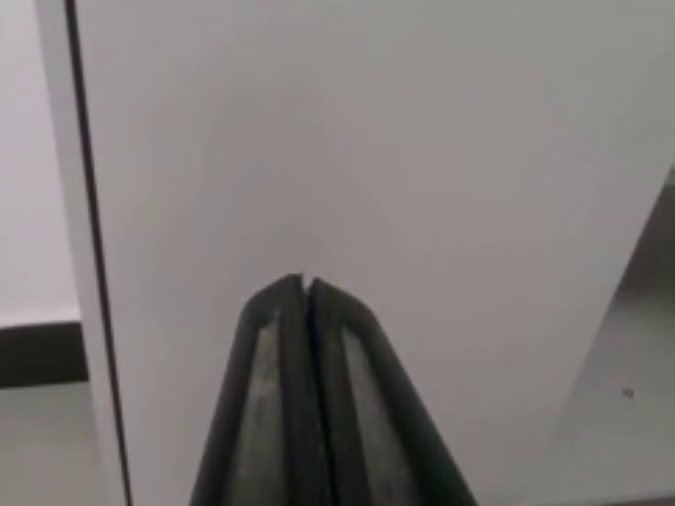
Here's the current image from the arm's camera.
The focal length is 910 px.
Q1. depth of the surface at <253, 167>
(1) 17 centimeters
(2) 29 centimeters
A1. (2) 29 centimeters

Q2. Am I right that the surface at <648, 12> is closer to the camera than the surface at <609, 449>, or not?
(1) Yes
(2) No
A2. (1) Yes

Q3. How far away does the surface at <278, 214> sit from the point where this was shot?
(1) 30 centimeters
(2) 21 centimeters
A3. (1) 30 centimeters

Q4. What is the depth value of the surface at <402, 192>?
(1) 31 centimeters
(2) 15 centimeters
(3) 63 centimeters
A4. (1) 31 centimeters

Q5. Distance of the surface at <571, 125> from the lens?
(1) 31 centimeters
(2) 87 centimeters
(3) 52 centimeters
(4) 18 centimeters
A5. (1) 31 centimeters

